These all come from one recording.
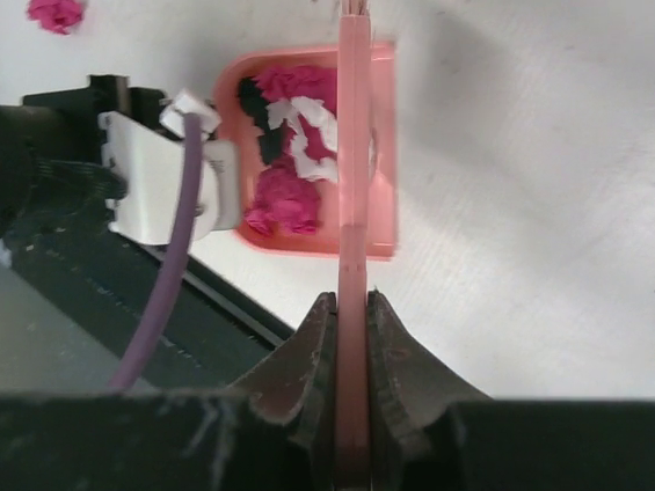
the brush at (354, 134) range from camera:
4.9 inches.
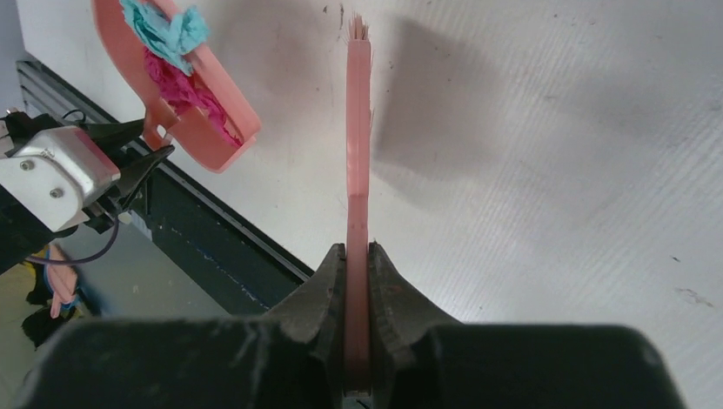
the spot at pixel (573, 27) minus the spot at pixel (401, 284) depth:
4.1 inches.
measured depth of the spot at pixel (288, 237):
15.3 inches.
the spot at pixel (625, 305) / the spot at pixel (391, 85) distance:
8.3 inches.
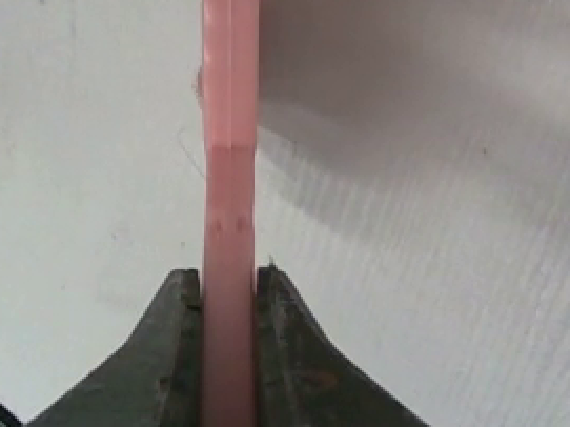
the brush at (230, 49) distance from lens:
5.0 inches.
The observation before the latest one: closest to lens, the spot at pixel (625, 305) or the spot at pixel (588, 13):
The spot at pixel (588, 13).
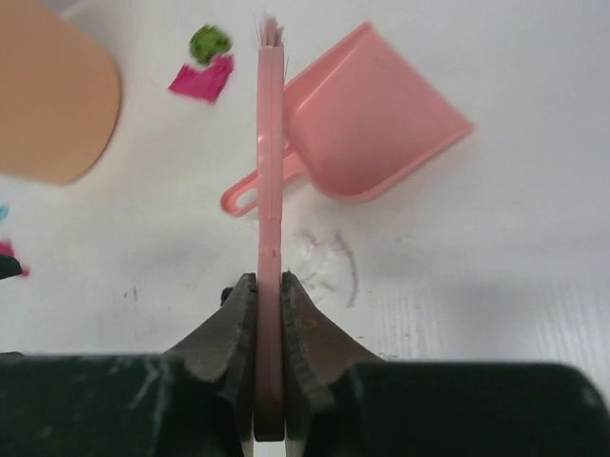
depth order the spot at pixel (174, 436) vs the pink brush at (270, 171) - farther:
The pink brush at (270, 171).
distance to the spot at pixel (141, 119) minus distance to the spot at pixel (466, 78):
6.5 inches.
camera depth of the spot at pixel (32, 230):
22.5 inches.
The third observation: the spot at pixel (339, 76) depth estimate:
10.1 inches.
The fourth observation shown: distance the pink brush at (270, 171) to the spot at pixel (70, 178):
20.0 inches.
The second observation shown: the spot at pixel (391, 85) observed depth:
10.8 inches.
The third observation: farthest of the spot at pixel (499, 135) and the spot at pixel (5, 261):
The spot at pixel (5, 261).
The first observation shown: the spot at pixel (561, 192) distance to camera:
11.6 inches.
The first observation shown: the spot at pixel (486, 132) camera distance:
12.0 inches.
